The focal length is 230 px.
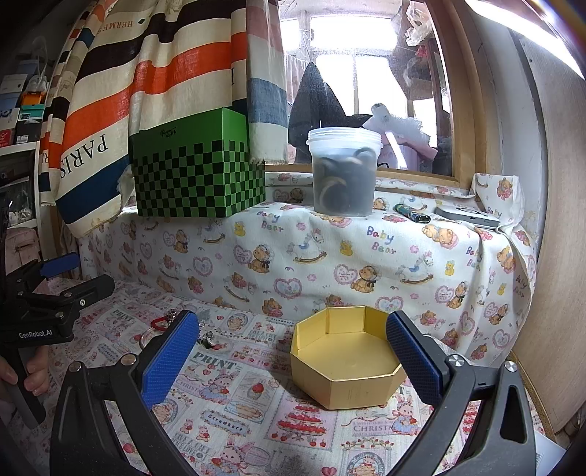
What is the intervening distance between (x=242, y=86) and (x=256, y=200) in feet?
0.66

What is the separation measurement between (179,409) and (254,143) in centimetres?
31.5

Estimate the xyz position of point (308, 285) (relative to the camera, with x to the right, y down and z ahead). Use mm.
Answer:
(20, 48, 276)

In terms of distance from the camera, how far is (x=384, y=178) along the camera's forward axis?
328 mm

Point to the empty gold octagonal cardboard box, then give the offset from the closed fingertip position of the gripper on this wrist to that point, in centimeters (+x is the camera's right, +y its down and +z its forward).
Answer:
[348,369], offset (5.5, 8.8, 7.1)

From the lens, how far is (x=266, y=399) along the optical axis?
17.0 centimetres

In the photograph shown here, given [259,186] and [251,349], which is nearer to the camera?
[251,349]

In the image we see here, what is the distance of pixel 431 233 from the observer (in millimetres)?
217

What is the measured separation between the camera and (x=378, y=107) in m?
0.38

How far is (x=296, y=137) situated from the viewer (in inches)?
20.62

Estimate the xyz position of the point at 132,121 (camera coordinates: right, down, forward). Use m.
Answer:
(-0.264, -0.206, 0.254)

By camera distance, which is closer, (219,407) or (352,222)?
(219,407)

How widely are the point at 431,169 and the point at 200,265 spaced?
0.48 metres

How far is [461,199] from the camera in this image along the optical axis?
29.5 centimetres

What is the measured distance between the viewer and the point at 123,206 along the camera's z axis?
31.9 centimetres

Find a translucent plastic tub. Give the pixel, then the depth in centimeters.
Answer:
(344, 171), 24.2 centimeters

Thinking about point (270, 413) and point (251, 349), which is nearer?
point (270, 413)

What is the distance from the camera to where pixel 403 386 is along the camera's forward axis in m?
0.17

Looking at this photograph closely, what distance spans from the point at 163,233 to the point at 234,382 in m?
0.25
